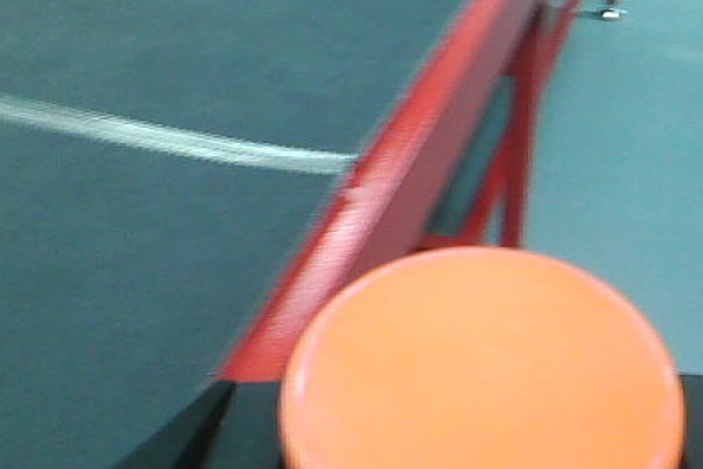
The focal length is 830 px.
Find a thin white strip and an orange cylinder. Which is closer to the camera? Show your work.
Thin white strip: at (249, 157), depth ~ 64.1 cm
Orange cylinder: at (485, 412), depth ~ 9.4 cm
Compare the depths: 9.4 < 64.1
Closer: orange cylinder
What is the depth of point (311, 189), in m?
0.613
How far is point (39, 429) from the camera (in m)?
0.415
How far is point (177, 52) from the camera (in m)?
0.773
